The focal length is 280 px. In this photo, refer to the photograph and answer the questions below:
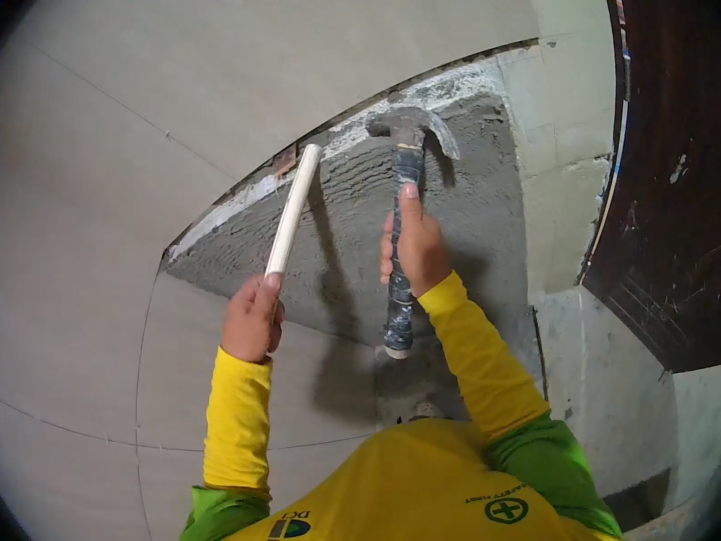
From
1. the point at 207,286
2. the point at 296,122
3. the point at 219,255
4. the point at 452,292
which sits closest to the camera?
the point at 452,292

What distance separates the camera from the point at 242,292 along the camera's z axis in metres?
0.320

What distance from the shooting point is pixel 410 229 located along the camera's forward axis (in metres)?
0.300

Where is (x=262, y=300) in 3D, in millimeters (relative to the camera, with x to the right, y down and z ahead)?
(-116, 35, 316)

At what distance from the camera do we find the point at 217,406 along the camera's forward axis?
0.894ft

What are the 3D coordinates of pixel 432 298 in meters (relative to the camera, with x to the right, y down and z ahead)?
(0.082, 0.032, 0.307)

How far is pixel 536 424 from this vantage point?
0.248 m

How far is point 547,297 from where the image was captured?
1.101 metres

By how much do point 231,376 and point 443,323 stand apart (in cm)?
25.0

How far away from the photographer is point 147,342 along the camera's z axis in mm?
592

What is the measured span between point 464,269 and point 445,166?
1.269ft

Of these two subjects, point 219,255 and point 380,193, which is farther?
point 219,255

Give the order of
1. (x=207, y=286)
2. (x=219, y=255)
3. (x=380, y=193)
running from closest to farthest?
(x=380, y=193), (x=219, y=255), (x=207, y=286)

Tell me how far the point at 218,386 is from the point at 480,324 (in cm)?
31.1

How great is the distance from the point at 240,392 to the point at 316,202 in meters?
0.316

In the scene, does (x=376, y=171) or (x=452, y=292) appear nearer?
(x=452, y=292)

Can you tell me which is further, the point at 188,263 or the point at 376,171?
the point at 188,263

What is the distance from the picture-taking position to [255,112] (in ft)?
1.152

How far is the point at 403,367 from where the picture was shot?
1431 millimetres

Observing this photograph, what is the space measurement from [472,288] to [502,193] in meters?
0.467

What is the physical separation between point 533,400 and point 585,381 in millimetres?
1079

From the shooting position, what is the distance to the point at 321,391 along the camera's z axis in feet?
3.788

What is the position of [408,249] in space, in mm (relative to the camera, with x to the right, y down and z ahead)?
(52, -23, 300)
